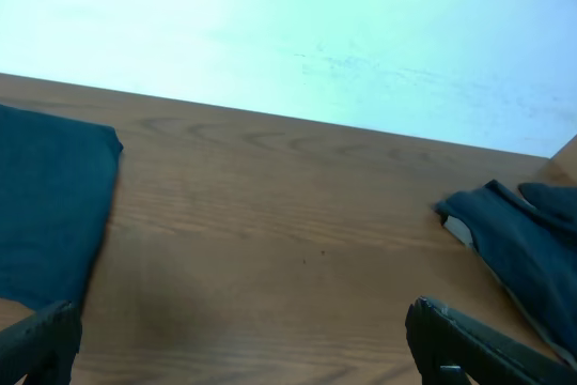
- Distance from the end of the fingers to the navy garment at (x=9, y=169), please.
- About 41.3 cm.
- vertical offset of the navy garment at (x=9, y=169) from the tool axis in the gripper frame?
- 7.9 cm down.
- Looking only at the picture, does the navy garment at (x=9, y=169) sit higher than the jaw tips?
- Yes.
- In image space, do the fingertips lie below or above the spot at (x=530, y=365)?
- Above.
